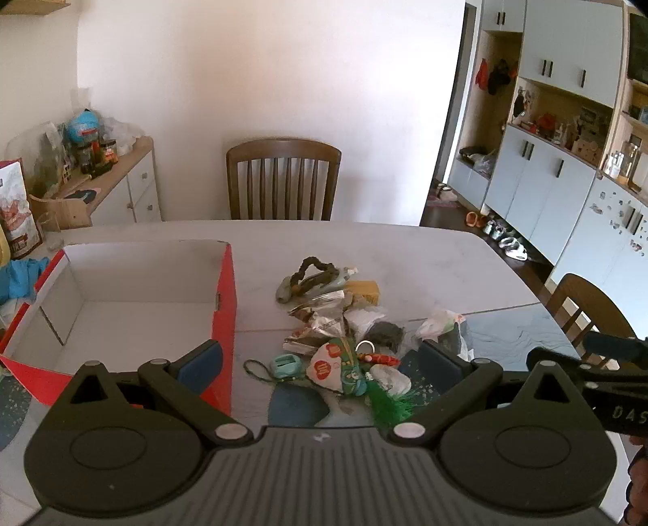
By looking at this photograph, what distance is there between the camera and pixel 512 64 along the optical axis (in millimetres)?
2019

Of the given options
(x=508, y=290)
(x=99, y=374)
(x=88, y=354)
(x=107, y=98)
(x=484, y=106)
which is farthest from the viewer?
(x=484, y=106)

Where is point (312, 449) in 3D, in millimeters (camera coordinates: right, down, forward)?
(-2, 35, 52)

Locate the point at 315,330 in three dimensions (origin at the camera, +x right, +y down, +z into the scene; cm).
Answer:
(-0.6, 7.6, 37.0)

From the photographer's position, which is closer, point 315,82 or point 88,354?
point 88,354

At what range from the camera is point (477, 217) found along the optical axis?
2473 millimetres

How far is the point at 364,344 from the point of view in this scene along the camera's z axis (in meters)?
0.401

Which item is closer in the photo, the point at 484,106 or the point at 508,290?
the point at 508,290

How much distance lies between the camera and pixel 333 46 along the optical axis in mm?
941

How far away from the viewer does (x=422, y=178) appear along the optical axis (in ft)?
4.556

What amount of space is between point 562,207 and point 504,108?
4.378ft

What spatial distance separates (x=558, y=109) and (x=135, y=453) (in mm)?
2990

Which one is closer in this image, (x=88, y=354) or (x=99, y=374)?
(x=99, y=374)

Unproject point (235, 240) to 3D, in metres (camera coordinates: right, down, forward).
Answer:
(-0.166, -0.057, 0.575)

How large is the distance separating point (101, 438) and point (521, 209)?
2666mm

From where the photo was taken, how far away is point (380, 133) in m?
1.210

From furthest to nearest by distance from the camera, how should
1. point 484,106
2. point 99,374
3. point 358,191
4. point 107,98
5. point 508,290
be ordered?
point 484,106, point 358,191, point 107,98, point 508,290, point 99,374

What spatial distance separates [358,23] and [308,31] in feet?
0.665

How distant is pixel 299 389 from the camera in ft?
1.125

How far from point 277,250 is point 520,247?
90.28 inches

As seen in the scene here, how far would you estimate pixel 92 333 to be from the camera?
13.73 inches

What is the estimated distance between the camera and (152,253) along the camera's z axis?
1.209 feet

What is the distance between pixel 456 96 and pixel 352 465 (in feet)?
10.863
